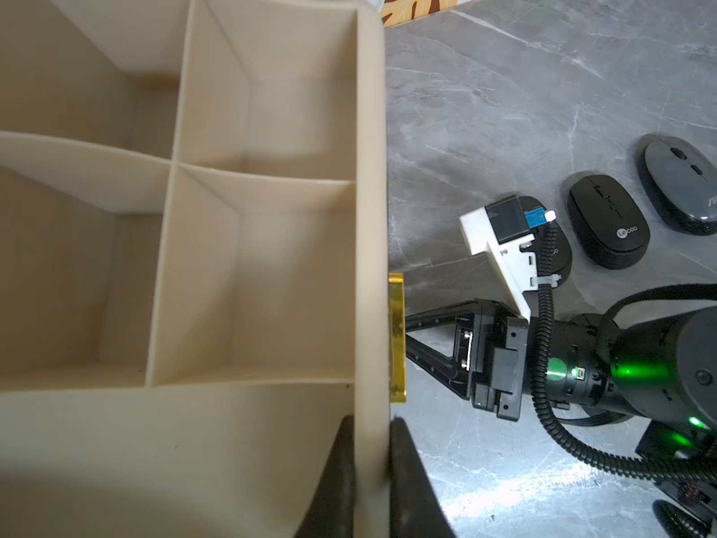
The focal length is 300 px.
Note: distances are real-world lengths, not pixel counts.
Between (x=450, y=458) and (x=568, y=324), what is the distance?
17.4 centimetres

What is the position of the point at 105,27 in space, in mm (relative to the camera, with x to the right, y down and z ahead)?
(-106, -95, 131)

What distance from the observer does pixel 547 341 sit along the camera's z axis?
0.209 m

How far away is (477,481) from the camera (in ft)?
0.980

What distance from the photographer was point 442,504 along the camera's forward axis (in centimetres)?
29.8

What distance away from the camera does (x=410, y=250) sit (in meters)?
0.341

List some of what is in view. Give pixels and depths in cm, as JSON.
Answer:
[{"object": "dark grey mouse", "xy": [688, 186], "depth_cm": 29.4}, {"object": "black mouse", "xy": [609, 228], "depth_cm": 29.7}]

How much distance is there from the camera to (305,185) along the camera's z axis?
0.377ft

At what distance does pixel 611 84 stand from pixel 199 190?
1.545 ft

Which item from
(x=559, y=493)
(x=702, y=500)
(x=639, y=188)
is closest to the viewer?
(x=702, y=500)

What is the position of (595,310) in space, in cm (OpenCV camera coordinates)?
(25.4, 4.2, 31.3)

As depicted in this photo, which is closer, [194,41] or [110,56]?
[194,41]

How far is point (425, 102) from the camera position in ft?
1.210

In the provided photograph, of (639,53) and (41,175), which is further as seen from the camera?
(639,53)

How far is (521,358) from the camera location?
0.647 ft

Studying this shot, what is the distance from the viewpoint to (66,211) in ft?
0.426

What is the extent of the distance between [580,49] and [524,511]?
0.497 m

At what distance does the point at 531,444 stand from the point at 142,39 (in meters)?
0.409
